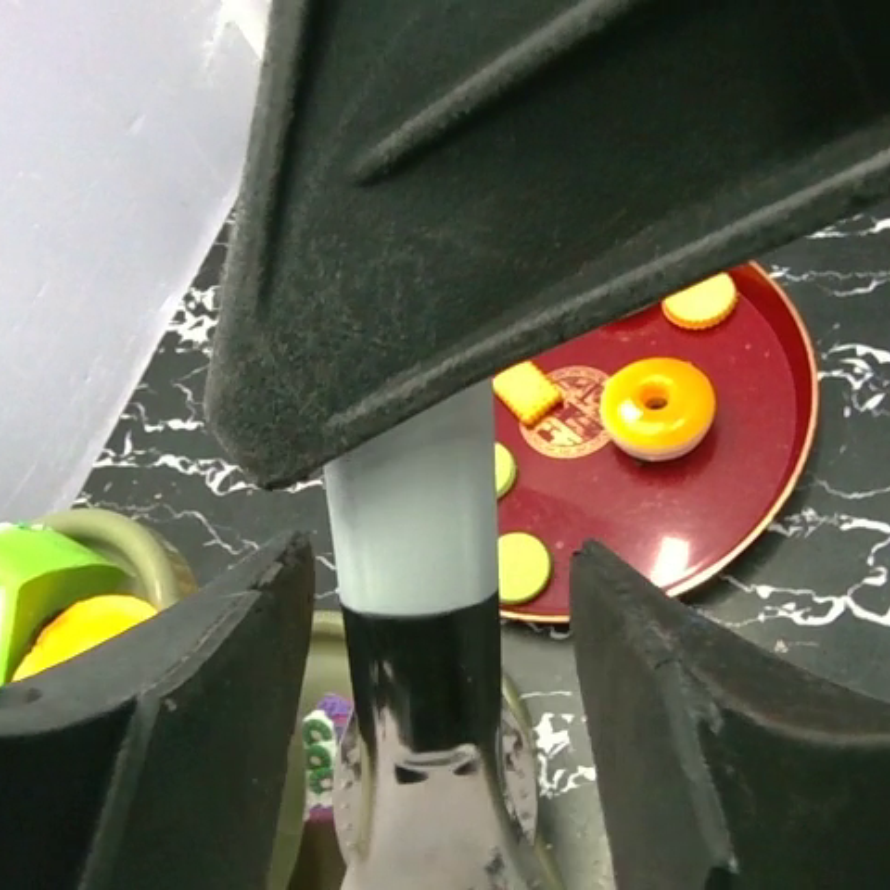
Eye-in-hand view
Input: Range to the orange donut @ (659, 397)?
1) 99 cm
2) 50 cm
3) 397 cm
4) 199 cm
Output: 2) 50 cm
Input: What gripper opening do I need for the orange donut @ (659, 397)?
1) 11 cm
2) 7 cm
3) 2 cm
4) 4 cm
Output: 2) 7 cm
